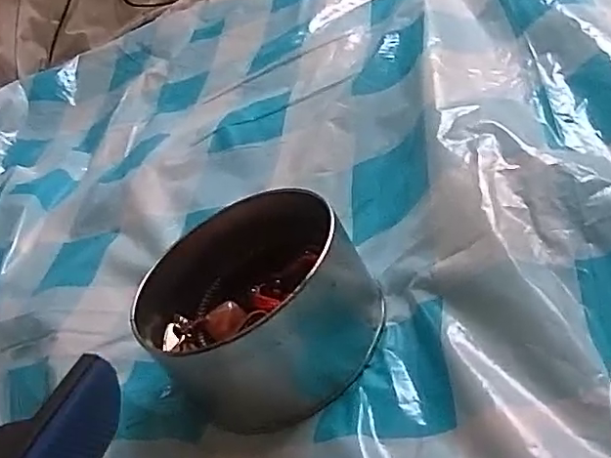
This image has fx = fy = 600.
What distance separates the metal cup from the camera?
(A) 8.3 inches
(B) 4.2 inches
(A)
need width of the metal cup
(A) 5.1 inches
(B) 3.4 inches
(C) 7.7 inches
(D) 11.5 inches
(B)
